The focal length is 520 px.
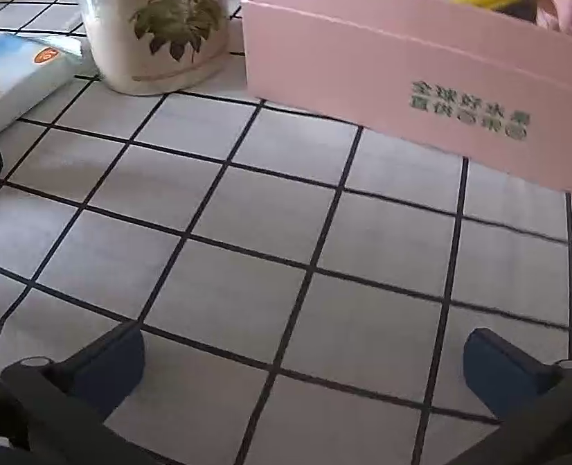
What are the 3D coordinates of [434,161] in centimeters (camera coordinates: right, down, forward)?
(6.2, -2.9, 20.8)

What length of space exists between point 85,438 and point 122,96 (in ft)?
0.67

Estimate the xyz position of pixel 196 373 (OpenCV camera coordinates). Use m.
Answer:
(-0.028, 0.044, 0.155)

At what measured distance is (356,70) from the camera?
201 mm

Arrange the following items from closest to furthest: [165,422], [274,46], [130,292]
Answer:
[165,422]
[130,292]
[274,46]

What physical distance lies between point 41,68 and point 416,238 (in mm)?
200

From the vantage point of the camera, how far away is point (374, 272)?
0.18 m

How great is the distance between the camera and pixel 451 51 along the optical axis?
17.4 cm

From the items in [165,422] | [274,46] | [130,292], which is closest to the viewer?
[165,422]

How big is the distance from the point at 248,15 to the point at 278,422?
0.516 feet

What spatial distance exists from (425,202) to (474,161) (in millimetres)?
34

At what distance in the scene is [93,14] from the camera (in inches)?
8.26

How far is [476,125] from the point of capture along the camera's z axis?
0.19m

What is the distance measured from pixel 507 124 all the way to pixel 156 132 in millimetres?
149

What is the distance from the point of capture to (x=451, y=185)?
200mm

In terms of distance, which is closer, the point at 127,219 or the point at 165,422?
the point at 165,422

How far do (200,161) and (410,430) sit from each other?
13.3cm

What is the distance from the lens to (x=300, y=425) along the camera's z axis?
5.65 inches

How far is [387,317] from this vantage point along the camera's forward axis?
0.544 ft

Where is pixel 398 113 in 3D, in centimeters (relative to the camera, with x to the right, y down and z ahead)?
(4.7, -4.9, 20.7)

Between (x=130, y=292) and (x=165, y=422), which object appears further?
(x=130, y=292)

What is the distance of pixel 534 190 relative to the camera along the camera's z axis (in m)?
0.20

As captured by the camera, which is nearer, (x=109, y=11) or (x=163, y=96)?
(x=109, y=11)
